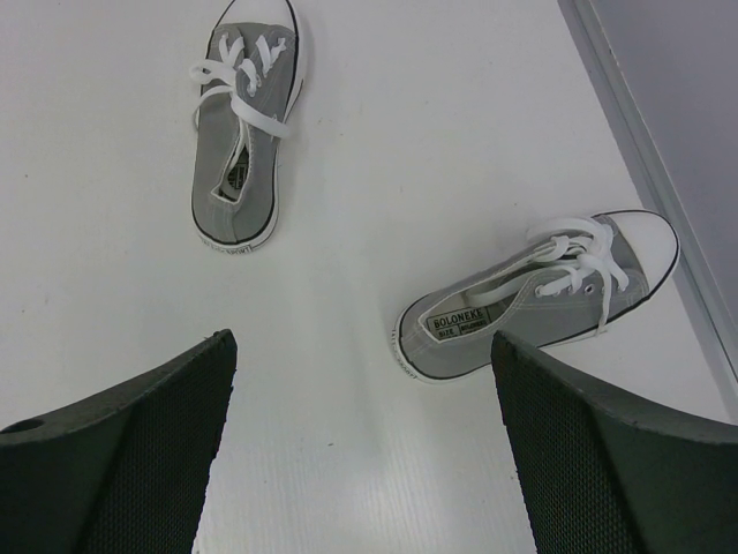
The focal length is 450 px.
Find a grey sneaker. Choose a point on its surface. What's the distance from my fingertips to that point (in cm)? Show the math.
Where the fingertips would meet: at (360, 341), depth ≈ 14.9 cm
Grey sneaker: at (555, 294), depth ≈ 31.0 cm
Forward = object depth - fingertip depth = 31.0 - 14.9 = 16.1 cm
Right of the fingertips ≈ 13.2 cm
Down from the fingertips ≈ -0.9 cm
Total distance = √(forward² + right² + down²) = √(16.1² + 13.2² + (-0.9)²) = 20.8 cm
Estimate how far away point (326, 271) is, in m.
0.364
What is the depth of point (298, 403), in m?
0.329
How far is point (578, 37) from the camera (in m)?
0.502
